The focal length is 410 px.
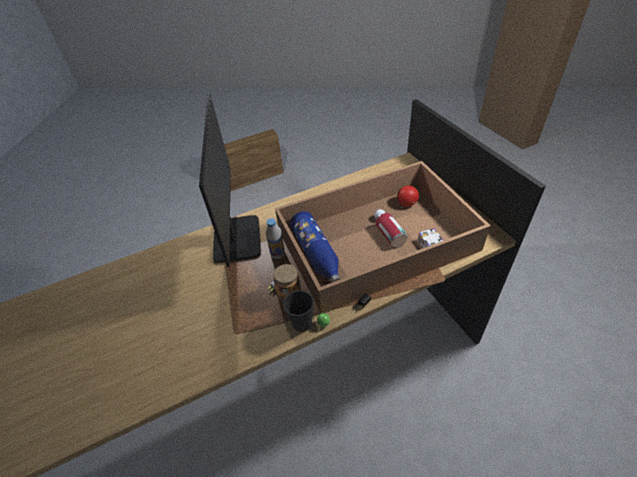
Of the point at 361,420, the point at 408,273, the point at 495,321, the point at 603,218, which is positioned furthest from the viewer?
the point at 603,218

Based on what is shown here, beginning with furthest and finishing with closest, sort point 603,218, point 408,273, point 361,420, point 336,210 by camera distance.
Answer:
point 603,218 > point 361,420 > point 336,210 > point 408,273

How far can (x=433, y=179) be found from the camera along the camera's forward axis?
1524 mm

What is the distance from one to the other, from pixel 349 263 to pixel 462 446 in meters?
0.898

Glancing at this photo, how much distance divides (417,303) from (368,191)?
2.652ft

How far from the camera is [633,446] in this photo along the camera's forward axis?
158.2cm

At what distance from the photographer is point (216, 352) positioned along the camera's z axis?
1199 millimetres

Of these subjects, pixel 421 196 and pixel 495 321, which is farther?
pixel 495 321

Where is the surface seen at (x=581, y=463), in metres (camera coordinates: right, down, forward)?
(0.996, 0.854, 1.552)

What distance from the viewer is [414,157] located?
70.84 inches

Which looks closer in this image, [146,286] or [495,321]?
[146,286]

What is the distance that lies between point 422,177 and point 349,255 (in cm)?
45.4

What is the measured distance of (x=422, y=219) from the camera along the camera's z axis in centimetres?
152.6

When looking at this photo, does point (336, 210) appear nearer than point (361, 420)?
Yes

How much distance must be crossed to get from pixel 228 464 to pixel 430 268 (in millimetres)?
1120

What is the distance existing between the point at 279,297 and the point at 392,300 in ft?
1.160

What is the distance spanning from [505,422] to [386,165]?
116.8 centimetres

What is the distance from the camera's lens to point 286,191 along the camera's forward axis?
2.802 m

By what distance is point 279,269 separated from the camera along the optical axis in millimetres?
1269

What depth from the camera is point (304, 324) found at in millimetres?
1191

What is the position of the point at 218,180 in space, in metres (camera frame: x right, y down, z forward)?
(-0.311, -0.179, 1.275)

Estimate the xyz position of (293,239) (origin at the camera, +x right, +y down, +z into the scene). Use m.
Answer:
(-0.081, 0.004, 1.331)

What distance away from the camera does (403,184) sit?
1612 millimetres
